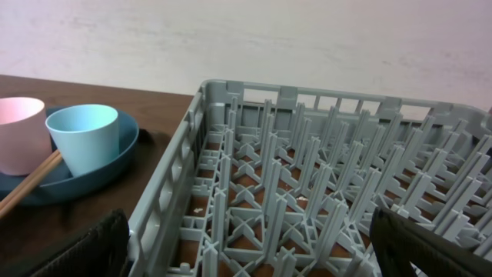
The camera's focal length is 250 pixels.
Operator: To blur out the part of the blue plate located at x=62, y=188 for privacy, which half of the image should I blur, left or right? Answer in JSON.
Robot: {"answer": "left"}
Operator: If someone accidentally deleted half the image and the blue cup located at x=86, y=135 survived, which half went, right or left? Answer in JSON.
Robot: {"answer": "right"}
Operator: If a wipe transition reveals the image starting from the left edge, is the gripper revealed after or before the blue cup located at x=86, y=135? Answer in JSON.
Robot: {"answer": "after"}
